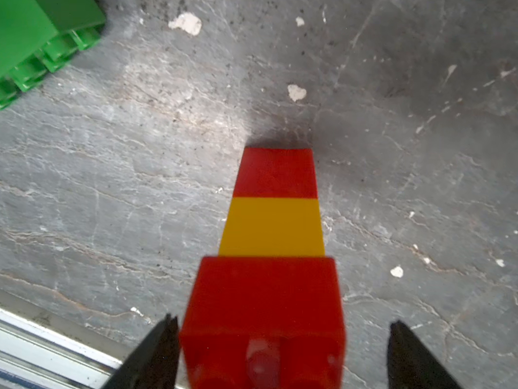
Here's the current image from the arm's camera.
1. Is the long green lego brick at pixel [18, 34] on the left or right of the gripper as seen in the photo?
left
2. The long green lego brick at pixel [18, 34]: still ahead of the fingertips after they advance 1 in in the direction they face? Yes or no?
yes
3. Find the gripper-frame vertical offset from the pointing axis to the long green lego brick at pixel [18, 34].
up 2.8 in
